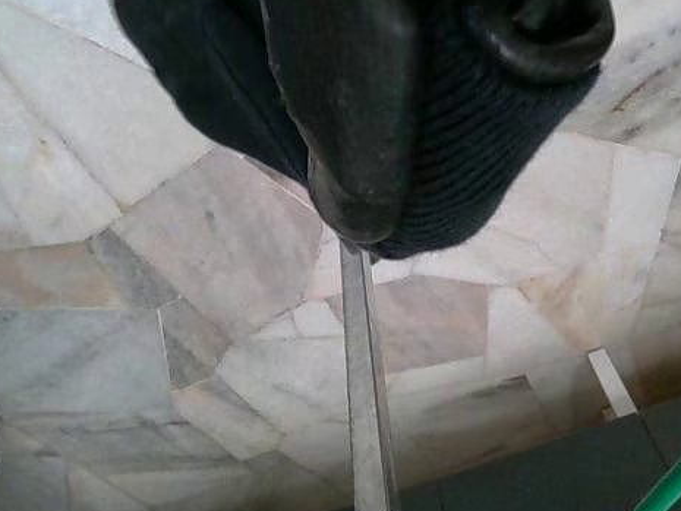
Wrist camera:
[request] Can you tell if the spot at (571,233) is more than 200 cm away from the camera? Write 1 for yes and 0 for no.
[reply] 0
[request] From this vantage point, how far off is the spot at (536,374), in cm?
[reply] Roughly 118 cm.
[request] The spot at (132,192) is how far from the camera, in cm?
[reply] The camera is 88 cm from the spot at (132,192).
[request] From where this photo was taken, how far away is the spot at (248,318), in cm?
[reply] Estimated at 103 cm.
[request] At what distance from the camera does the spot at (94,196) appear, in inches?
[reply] It's about 35 in away.
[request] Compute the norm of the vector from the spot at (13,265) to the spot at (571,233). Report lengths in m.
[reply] The distance is about 0.88 m.
